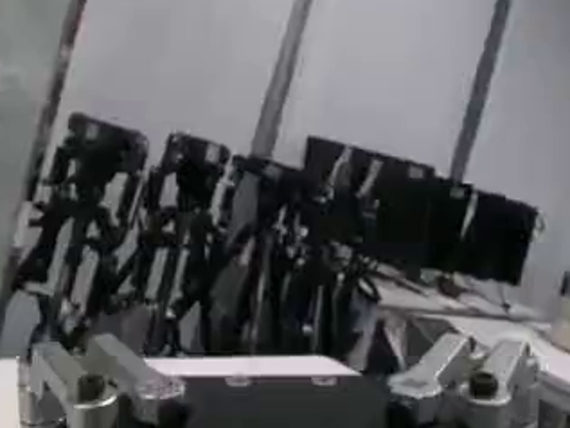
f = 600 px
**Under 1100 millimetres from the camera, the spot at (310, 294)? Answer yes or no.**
no

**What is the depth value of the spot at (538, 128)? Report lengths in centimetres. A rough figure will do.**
Somewhere near 325 centimetres.

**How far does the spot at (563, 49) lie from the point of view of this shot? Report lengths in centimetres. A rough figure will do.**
326 centimetres from the camera.

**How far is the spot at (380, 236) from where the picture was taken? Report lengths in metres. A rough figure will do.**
It's about 1.96 metres away.

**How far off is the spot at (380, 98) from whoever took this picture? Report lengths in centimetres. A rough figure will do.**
I'd estimate 245 centimetres.

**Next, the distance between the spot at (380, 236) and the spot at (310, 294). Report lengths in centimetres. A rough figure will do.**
About 47 centimetres.

